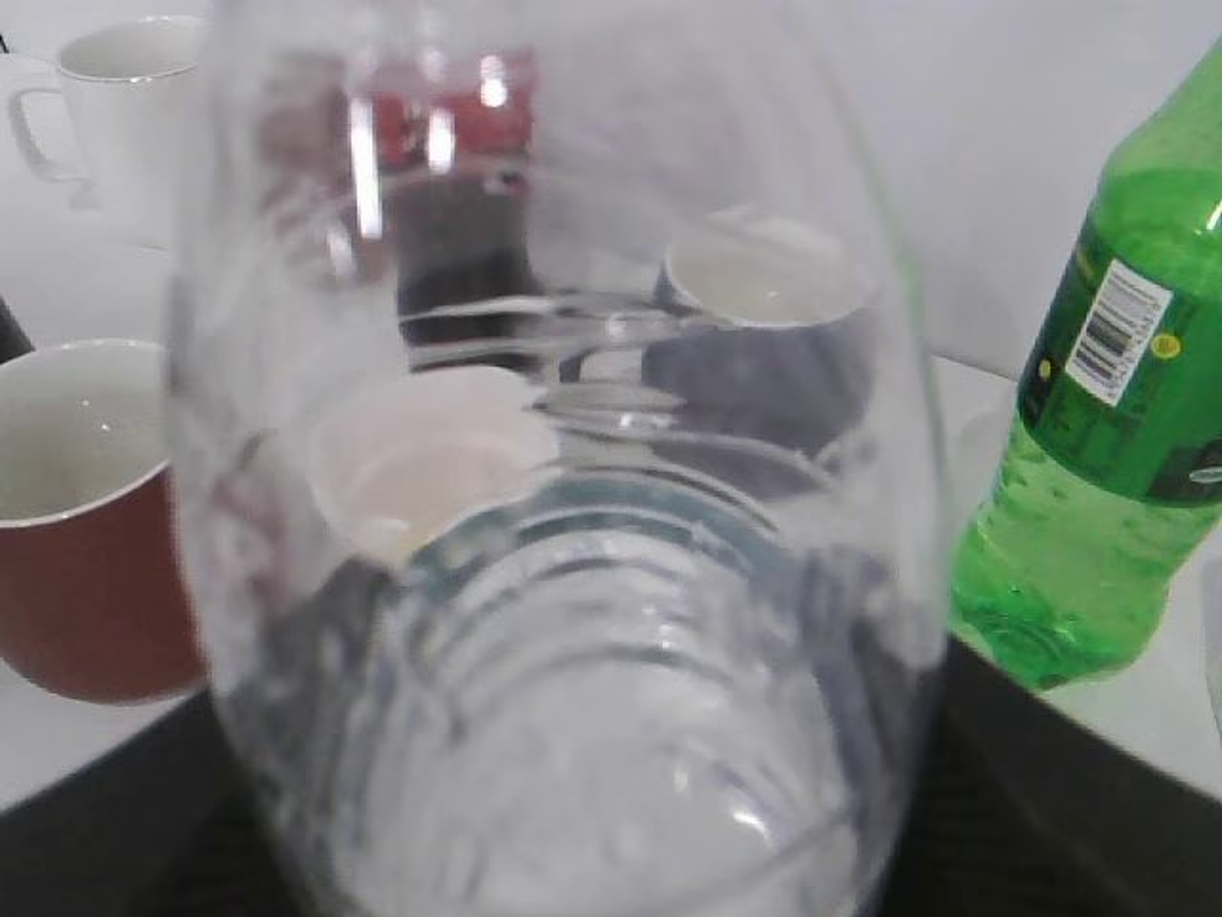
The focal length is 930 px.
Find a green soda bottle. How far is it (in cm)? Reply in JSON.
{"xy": [1104, 497], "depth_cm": 23.9}
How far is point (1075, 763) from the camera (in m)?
0.072
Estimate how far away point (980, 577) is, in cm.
30.4
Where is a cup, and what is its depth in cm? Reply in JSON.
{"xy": [96, 616], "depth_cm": 26.4}
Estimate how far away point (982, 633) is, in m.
0.310
